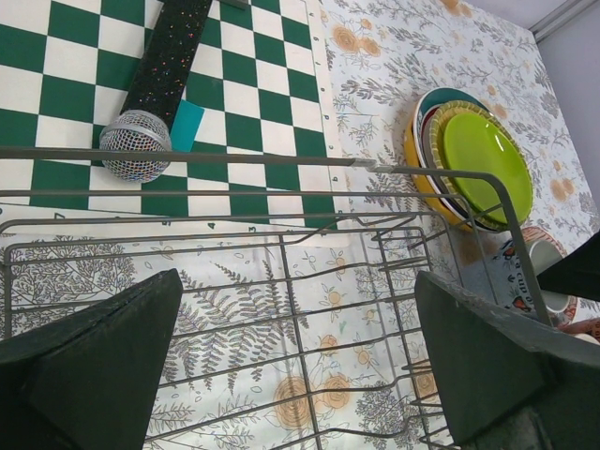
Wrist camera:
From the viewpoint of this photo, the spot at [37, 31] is 32 centimetres away.
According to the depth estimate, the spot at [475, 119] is 51 centimetres from the camera.
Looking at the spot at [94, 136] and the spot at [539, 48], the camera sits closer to the spot at [94, 136].
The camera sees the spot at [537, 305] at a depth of 34 centimetres.
